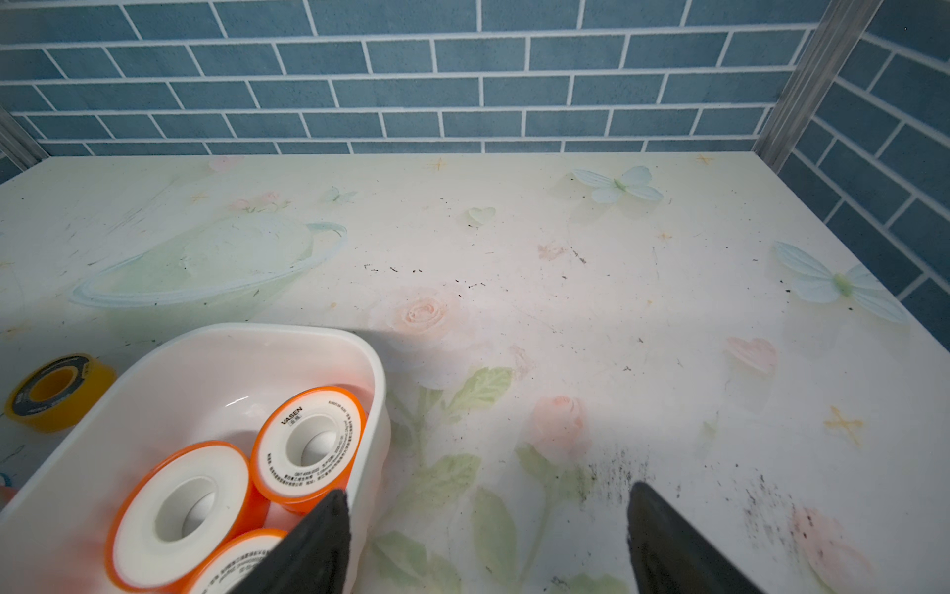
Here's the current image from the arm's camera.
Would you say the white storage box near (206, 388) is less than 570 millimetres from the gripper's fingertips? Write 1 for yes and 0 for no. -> 1
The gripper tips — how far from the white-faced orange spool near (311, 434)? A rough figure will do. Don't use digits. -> One hundred eighty millimetres.
